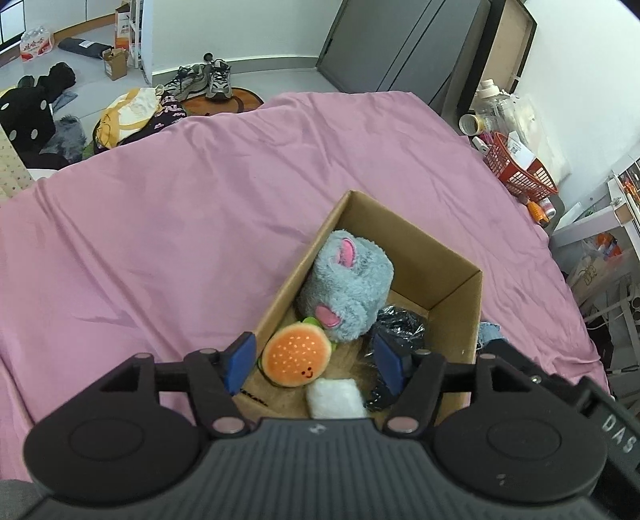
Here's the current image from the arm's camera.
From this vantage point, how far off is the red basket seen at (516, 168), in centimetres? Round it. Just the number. 50
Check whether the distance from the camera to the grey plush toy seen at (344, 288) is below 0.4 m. Yes.
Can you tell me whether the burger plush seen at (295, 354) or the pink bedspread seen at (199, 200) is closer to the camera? burger plush
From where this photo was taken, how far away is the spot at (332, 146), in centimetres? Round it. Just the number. 40
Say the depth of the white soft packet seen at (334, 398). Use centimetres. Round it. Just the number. 22
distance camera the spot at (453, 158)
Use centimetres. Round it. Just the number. 49
